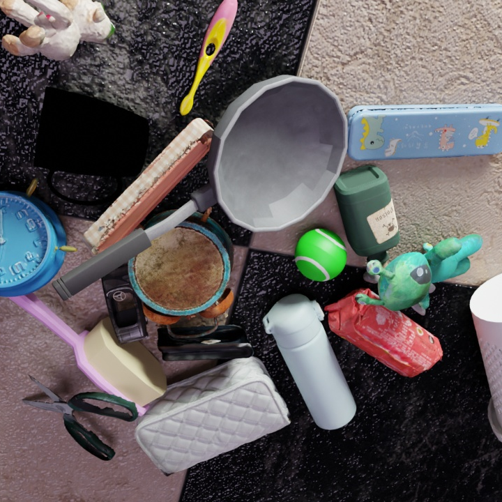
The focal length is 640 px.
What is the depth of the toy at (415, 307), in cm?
86.4
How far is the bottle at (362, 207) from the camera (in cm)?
79.1
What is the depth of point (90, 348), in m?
0.751
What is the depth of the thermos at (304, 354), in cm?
87.1
